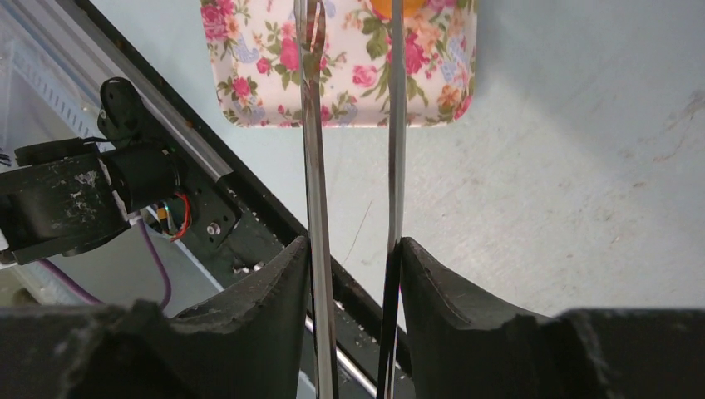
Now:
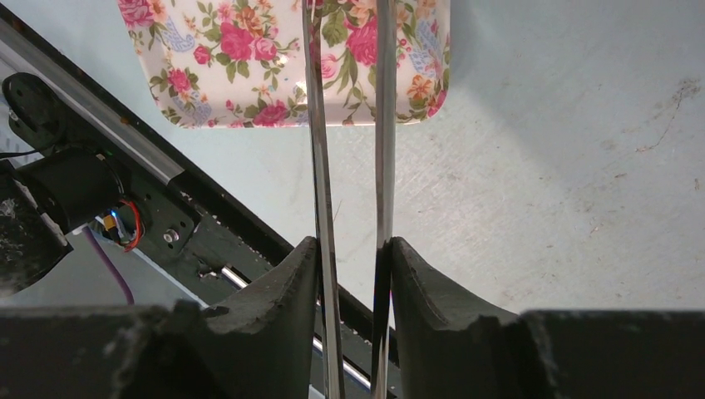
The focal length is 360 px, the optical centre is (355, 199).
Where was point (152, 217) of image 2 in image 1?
[199, 211]
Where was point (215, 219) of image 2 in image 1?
[255, 216]
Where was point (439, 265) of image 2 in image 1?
[460, 271]
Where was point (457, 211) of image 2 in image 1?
[479, 216]
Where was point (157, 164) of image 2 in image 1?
[211, 162]
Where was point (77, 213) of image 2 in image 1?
[139, 197]
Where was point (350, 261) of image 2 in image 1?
[374, 263]
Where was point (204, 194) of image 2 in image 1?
[248, 192]
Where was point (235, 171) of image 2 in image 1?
[278, 171]
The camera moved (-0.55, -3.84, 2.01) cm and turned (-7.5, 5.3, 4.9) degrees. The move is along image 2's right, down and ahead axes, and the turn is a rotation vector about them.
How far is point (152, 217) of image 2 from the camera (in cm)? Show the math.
Match in image 1: (199, 211)
Lens distortion: small
Corrected for the turn = (199, 211) rotated by (7.5, -5.3, -4.9) degrees = (157, 179)
Disparity in y = 179 - 217 = -38 px
Pixels from centre = 179 - 199 = -20 px
Depth = (focal length · move down - pixels from centre · move ahead) / disparity = (360 · (-3.84) - (-20) · 2.01) / (-38) = (-1382.4 - (-40.2)) / (-38) = -1342.2 / (-38) = 35.3 cm
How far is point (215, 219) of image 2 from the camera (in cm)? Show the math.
Match in image 1: (255, 216)
Lens distortion: small
Corrected for the turn = (255, 216) rotated by (7.5, -5.3, -4.9) degrees = (218, 179)
Disparity in y = 179 - 219 = -40 px
Pixels from centre = 179 - 199 = -20 px
Depth = (focal length · move down - pixels from centre · move ahead) / disparity = (360 · (-3.84) - (-20) · 2.01) / (-40) = (-1382.4 - (-40.2)) / (-40) = -1342.2 / (-40) = 33.6 cm
